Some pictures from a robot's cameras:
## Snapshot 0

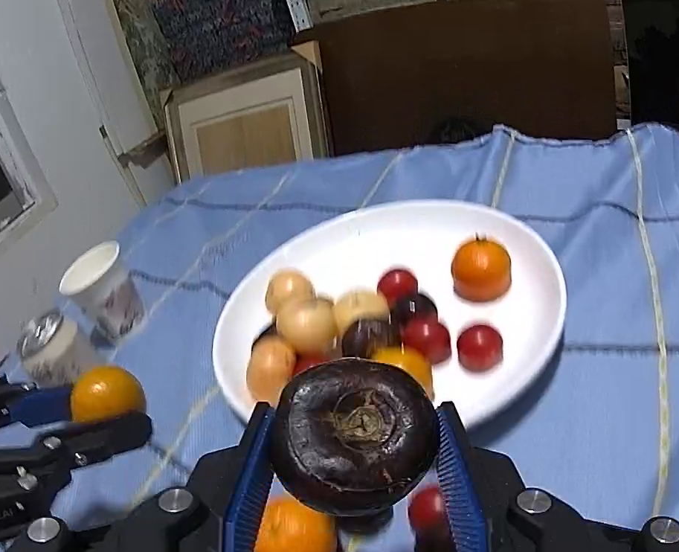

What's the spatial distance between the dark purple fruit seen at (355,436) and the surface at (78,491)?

30.7 centimetres.

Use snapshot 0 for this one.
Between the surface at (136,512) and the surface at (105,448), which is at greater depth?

The surface at (105,448).

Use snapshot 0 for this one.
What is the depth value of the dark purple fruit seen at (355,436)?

10.4 centimetres.

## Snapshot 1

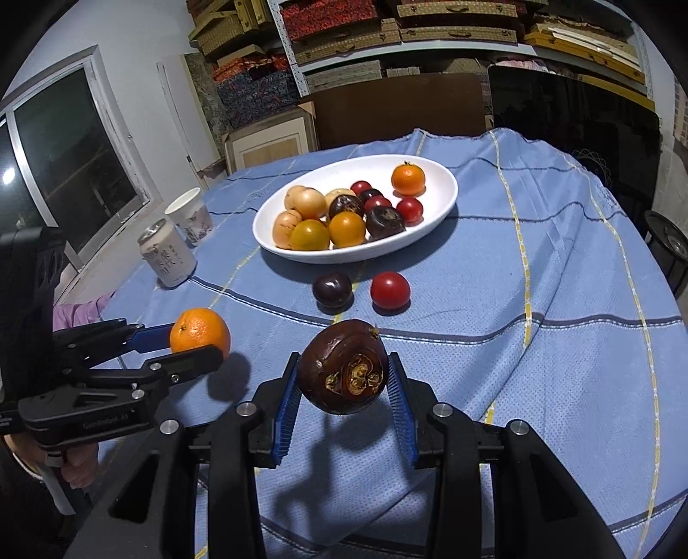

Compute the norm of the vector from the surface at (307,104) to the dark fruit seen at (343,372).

139.5 centimetres.

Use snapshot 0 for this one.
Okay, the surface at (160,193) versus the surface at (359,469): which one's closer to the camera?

The surface at (359,469).

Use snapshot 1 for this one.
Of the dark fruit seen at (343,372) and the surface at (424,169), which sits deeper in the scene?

The surface at (424,169).

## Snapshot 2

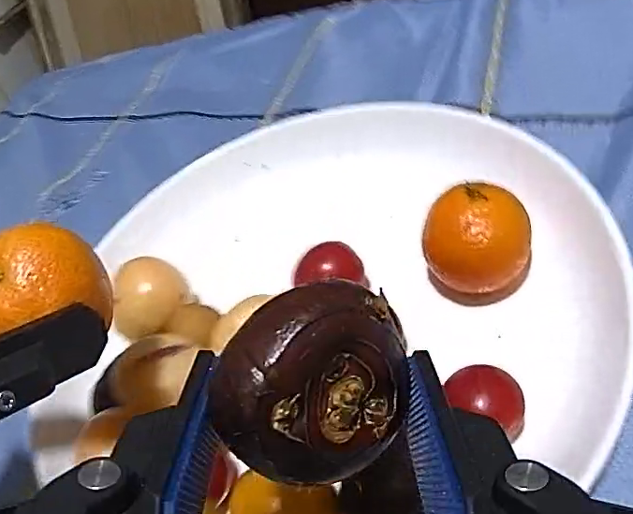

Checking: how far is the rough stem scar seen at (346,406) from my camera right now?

10.4 centimetres.

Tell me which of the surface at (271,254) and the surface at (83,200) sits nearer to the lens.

The surface at (271,254).

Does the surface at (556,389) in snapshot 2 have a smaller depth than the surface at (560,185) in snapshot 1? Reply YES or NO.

YES.

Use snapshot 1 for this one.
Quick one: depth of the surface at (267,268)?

29.5 centimetres.

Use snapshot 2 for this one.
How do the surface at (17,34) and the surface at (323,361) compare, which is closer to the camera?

The surface at (323,361).

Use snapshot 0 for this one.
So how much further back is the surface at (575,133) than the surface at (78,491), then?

79.3 centimetres.

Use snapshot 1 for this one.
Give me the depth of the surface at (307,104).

107.4 centimetres.

